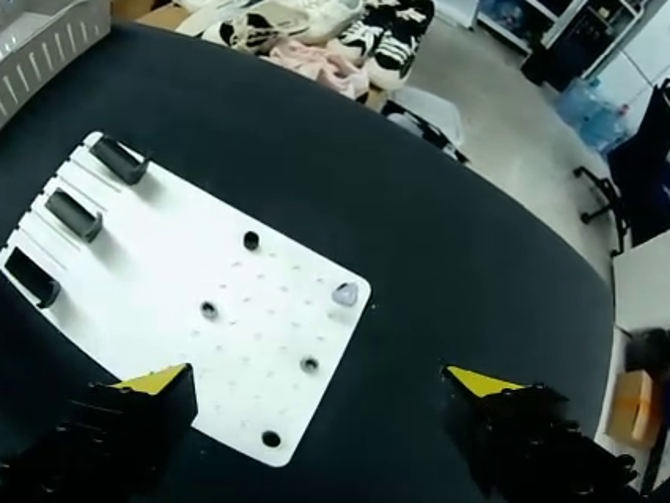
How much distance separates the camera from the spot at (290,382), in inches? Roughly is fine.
9 inches
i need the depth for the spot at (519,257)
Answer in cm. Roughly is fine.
33 centimeters
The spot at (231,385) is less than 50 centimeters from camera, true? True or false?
true
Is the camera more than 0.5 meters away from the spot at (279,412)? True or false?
false
